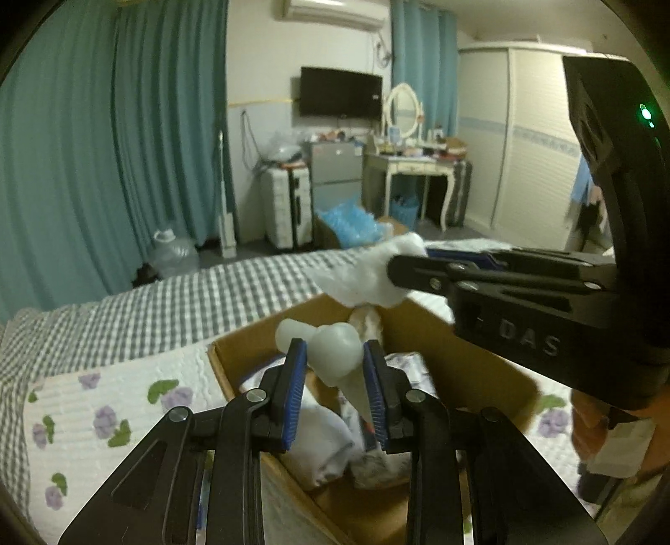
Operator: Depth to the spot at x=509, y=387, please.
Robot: 0.17 metres
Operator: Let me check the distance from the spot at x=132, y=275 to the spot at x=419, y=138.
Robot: 2.69 metres
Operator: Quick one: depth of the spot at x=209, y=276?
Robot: 0.43 metres
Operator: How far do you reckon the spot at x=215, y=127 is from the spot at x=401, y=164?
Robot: 1.46 metres
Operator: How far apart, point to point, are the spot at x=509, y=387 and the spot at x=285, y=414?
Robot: 0.20 metres
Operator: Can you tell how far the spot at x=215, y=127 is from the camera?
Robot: 1.57 metres
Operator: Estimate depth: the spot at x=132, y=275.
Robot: 1.46 metres
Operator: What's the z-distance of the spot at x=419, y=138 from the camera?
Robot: 2.07 metres
